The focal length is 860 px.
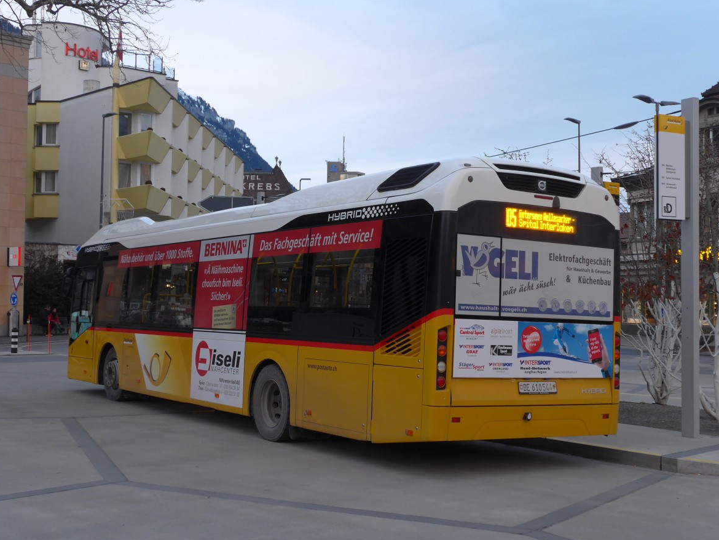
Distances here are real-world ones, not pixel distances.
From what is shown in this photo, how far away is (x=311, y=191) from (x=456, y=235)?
2.99 m

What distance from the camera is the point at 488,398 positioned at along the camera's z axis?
8681mm

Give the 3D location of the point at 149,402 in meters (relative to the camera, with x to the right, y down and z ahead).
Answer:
(-3.89, 2.45, 15.87)

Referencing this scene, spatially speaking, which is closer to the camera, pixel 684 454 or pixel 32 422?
pixel 684 454

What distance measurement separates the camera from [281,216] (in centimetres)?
1133

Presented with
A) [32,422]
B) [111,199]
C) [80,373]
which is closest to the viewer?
[32,422]

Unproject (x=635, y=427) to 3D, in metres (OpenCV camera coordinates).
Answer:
(3.85, 2.19, 11.94)

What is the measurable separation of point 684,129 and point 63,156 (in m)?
49.6

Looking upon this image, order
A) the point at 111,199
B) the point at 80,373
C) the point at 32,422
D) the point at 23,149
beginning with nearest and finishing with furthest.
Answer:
the point at 32,422
the point at 80,373
the point at 23,149
the point at 111,199

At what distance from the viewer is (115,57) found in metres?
53.2

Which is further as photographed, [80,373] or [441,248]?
[80,373]

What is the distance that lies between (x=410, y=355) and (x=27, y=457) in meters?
4.45

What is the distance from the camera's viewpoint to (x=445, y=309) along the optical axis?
8.46 metres

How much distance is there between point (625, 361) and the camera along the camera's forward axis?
104 ft

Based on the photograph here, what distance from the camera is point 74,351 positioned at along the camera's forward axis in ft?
56.5

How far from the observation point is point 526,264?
9082mm

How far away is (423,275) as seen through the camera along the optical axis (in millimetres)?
8663

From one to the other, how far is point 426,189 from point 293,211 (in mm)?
2744

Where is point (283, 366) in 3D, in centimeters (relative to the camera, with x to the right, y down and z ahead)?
(-95, 121, 1077)

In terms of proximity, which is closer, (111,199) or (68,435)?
(68,435)

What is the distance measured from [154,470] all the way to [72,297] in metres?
9.33

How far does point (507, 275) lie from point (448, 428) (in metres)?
1.72

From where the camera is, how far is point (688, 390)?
1078cm
